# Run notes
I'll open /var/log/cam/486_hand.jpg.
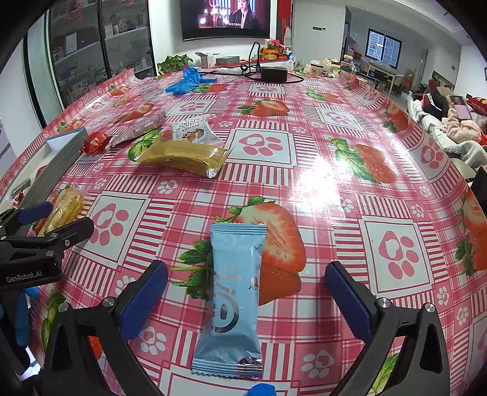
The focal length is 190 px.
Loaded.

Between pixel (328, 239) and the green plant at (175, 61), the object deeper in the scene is the green plant at (175, 61).
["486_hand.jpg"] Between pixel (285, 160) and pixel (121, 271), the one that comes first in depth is pixel (121, 271).
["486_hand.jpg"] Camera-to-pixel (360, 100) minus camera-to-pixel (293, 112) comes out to 5.8 centimetres.
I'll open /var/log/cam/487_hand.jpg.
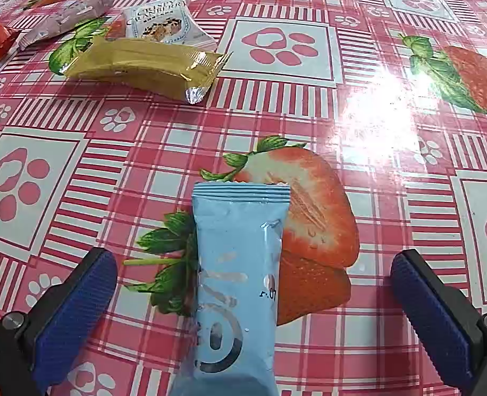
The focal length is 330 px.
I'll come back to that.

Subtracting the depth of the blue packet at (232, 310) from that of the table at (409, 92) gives 6.9 centimetres.
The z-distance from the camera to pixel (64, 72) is 15.5 centimetres.
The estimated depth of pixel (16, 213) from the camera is 12.6 centimetres.
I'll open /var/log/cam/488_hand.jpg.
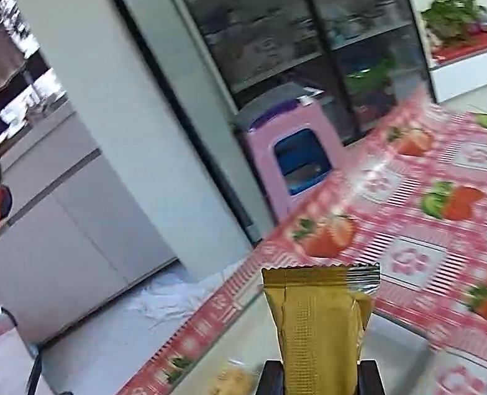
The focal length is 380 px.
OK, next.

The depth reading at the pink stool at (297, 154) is 140.2 centimetres.
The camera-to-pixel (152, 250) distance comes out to 153.8 centimetres.
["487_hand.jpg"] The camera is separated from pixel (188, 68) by 14.7 centimetres.
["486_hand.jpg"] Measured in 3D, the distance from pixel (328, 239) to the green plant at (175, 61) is 217.4 centimetres.
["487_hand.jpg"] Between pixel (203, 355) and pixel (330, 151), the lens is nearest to pixel (203, 355).
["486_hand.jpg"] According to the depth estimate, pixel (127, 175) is 16.7 centimetres from the camera.
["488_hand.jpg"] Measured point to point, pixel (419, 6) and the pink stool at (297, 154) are 114.7 centimetres apart.
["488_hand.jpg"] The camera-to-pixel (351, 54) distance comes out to 155.6 centimetres.
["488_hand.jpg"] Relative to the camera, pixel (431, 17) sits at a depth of 164.7 centimetres.
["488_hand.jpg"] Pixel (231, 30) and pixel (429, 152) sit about 115.4 centimetres from each other.
